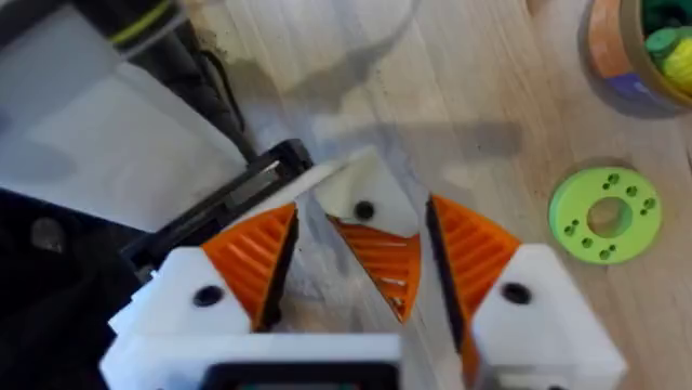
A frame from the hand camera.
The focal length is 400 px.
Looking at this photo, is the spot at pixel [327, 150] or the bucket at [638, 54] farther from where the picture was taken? spot at pixel [327, 150]
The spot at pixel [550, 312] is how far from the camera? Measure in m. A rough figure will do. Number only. 0.10
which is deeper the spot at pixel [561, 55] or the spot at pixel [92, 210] spot at pixel [561, 55]
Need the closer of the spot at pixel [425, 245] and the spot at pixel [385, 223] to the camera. spot at pixel [385, 223]
